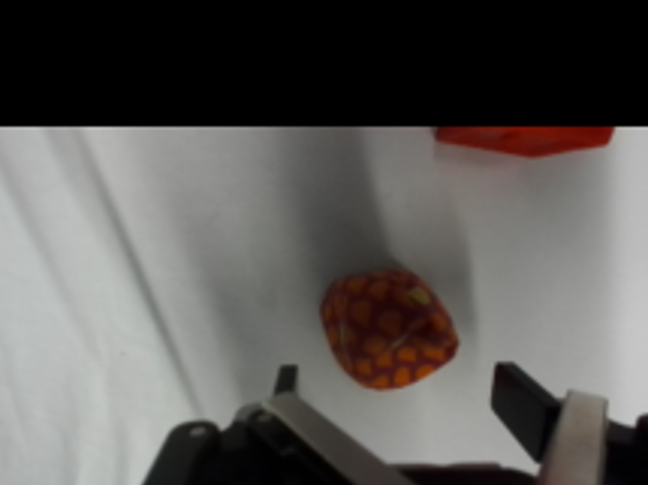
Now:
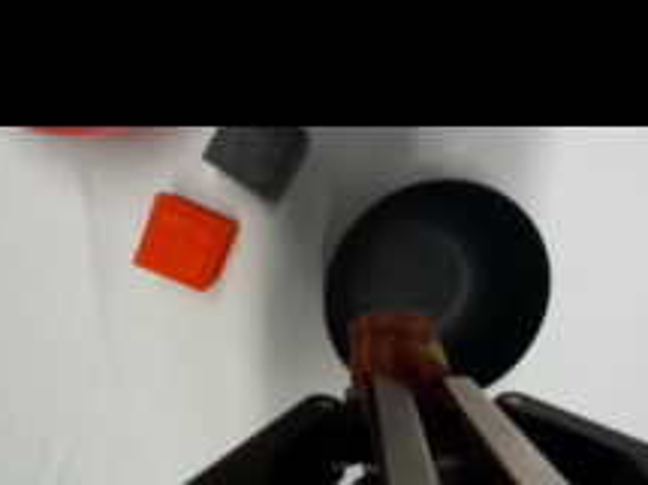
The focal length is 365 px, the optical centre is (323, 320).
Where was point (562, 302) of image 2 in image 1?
out of view
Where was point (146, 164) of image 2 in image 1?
out of view
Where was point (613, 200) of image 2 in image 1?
out of view
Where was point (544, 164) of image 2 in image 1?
out of view
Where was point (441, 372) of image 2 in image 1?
on the gripper
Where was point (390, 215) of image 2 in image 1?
out of view
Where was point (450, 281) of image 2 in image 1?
out of view
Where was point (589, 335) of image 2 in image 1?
out of view
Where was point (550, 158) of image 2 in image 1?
out of view
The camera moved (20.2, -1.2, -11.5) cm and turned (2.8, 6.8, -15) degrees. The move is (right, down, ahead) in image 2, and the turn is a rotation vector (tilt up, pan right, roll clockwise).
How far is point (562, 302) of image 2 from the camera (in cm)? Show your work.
Match in image 1: out of view, so can't triangulate
Depth ≈ 35.1 cm
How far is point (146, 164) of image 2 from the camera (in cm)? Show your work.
Match in image 1: out of view, so can't triangulate
Depth ≈ 29.4 cm
